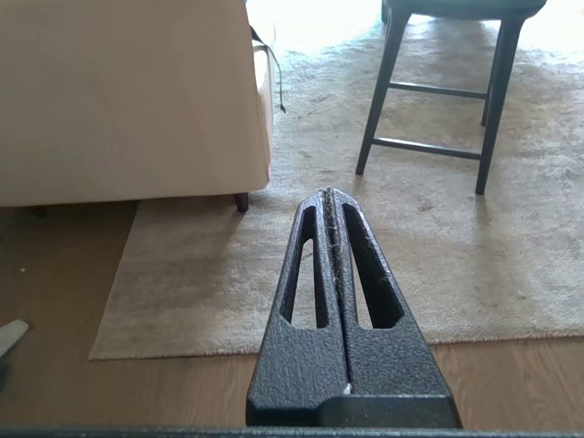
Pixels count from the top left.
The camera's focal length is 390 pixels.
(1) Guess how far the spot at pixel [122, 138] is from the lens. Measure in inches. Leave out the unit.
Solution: 35.8
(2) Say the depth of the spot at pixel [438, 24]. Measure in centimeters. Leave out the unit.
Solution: 192.7
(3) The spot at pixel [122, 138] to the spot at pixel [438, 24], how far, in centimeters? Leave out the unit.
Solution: 169.4
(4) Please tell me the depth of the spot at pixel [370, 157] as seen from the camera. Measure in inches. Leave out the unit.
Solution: 51.9
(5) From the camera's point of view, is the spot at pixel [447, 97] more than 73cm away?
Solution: Yes
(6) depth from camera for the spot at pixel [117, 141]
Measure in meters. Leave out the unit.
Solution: 0.914
